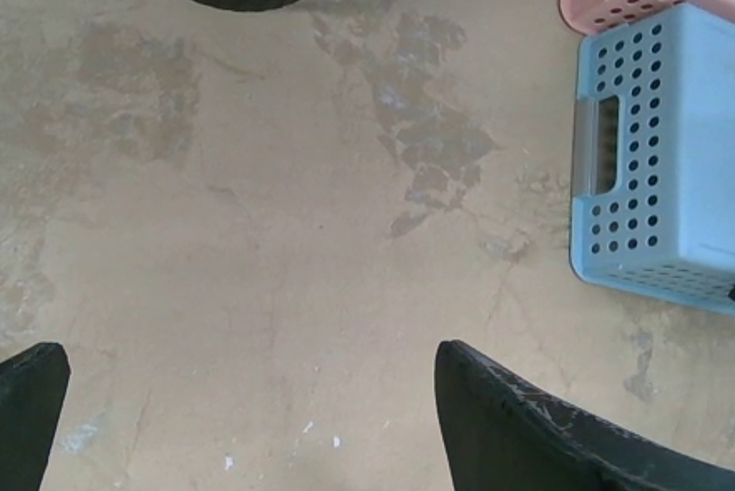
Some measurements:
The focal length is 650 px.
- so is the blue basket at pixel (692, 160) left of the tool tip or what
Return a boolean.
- false
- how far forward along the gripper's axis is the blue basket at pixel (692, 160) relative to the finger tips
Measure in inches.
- Looks like 10.2 inches.
